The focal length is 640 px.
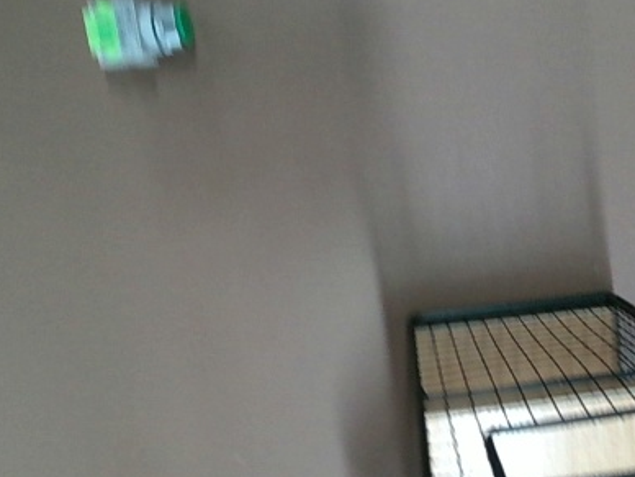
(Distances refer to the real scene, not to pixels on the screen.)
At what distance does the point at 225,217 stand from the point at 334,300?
0.335 feet

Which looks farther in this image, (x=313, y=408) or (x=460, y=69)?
(x=313, y=408)

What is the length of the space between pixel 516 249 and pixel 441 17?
6.87 inches

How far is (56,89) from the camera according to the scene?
480mm

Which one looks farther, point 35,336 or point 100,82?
point 35,336

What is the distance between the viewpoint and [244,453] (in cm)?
50.9

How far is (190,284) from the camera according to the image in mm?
492

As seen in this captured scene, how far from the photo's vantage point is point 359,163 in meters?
0.46

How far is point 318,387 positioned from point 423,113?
222 mm

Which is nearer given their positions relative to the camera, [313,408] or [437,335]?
[437,335]

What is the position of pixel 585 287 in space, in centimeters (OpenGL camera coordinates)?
(20.2, -3.7, -45.8)

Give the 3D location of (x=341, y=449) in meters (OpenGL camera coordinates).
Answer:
(0.019, -0.169, -0.499)

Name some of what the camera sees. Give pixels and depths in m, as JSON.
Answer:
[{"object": "green-and-white switch", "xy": [135, 28], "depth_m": 0.440}]

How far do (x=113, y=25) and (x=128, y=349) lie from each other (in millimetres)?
236

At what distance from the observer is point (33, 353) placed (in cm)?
51.5

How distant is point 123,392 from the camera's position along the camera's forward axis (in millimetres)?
511

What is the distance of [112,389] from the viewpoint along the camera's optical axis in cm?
51.2

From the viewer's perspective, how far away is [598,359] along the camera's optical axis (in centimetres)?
44.0
